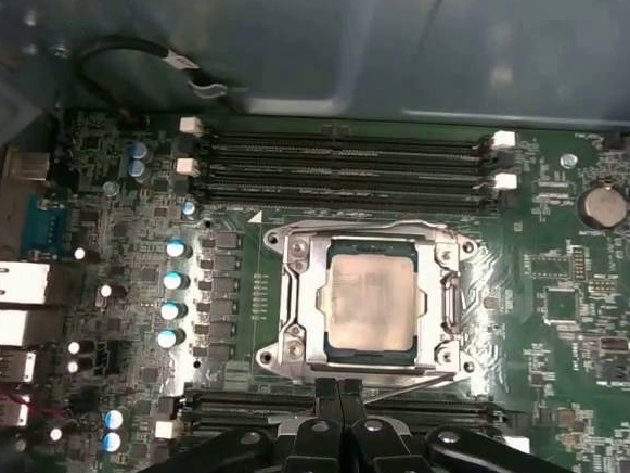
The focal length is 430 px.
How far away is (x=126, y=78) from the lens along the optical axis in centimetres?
18.6

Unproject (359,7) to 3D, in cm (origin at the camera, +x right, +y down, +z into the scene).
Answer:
(1.5, -7.5, 14.0)

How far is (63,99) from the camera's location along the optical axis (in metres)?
0.204

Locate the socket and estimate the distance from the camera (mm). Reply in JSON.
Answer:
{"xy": [371, 298], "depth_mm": 196}

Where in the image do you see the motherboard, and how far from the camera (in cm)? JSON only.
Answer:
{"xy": [575, 327], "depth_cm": 20.4}

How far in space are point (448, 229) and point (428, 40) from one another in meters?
0.089

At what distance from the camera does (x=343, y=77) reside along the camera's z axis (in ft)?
0.607

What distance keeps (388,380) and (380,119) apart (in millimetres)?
127

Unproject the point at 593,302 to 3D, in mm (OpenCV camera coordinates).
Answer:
(134, 31, 205)

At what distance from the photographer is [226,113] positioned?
21.6 cm

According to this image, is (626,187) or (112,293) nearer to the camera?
(112,293)

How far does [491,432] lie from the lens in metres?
0.188

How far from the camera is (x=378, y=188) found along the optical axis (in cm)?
21.0

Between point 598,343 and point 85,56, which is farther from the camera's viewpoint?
point 598,343

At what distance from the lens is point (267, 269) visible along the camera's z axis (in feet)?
0.672

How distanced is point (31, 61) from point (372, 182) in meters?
0.148

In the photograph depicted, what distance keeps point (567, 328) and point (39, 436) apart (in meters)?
0.247

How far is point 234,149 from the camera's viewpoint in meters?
0.210
